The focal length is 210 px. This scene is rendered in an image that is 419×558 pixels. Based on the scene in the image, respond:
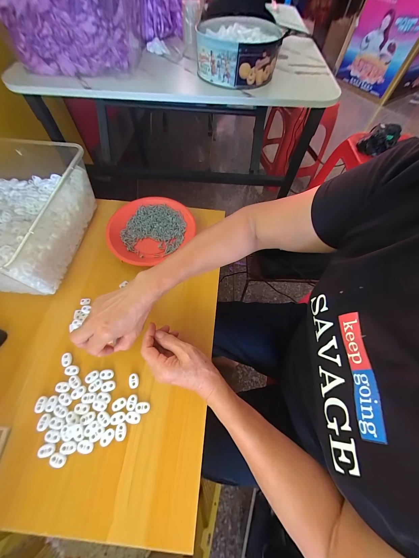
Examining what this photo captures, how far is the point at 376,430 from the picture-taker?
0.172 meters

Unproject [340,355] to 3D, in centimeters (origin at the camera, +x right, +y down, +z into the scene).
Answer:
(13.6, 8.0, 22.2)

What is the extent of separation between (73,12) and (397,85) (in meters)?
2.375

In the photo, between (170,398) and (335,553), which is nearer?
(335,553)

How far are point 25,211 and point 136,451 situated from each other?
0.525 metres

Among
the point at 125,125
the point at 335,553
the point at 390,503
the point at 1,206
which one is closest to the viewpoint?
the point at 390,503

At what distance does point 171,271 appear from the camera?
1.094 feet

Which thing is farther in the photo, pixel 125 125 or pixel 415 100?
pixel 415 100

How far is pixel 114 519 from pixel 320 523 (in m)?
0.248

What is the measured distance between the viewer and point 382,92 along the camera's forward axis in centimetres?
168.1

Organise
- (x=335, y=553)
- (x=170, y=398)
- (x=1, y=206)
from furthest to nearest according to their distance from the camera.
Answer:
(x=1, y=206), (x=170, y=398), (x=335, y=553)

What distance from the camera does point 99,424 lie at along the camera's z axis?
1.065 ft

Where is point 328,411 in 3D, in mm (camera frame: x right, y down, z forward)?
(120, 134, 216)

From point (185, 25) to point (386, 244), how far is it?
0.867 m

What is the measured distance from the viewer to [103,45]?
0.466m

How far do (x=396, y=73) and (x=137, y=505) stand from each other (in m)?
2.702

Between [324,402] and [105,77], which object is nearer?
[324,402]

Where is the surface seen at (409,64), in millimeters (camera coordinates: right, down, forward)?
(1471, -1583, 1573)

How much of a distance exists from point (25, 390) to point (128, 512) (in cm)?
24.3

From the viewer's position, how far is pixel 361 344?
8.01 inches

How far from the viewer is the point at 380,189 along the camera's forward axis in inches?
7.78

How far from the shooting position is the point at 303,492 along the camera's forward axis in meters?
0.251

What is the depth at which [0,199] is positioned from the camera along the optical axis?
481 mm
